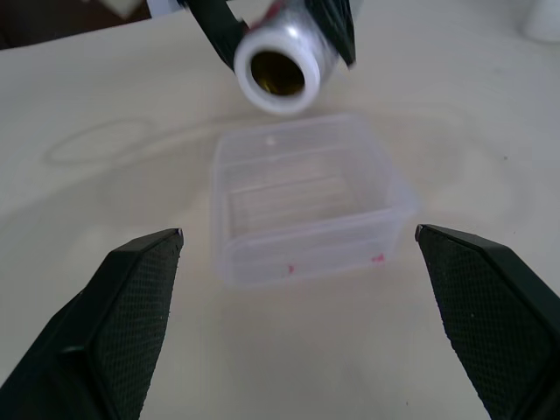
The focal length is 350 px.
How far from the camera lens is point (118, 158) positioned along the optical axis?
0.303 meters

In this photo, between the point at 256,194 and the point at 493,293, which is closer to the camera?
the point at 493,293

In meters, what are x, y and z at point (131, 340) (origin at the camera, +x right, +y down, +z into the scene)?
(-0.027, 0.026, 0.066)

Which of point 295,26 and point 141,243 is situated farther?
point 295,26

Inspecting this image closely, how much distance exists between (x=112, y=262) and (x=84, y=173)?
260 mm

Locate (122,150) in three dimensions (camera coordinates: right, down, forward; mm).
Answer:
(-137, -54, 311)

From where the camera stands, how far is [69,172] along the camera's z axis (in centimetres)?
29.8

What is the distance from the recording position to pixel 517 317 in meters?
0.062

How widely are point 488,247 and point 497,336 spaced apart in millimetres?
19

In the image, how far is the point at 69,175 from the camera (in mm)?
295

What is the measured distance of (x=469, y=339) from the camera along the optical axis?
0.253 ft

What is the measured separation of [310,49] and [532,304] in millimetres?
153

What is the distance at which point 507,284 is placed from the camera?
0.213 ft

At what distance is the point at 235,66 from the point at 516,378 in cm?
17.7

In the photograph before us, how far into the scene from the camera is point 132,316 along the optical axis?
0.220ft

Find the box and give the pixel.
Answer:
(306, 197)

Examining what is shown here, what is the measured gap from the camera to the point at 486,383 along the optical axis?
0.072m

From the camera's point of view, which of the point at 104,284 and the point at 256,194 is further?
the point at 256,194
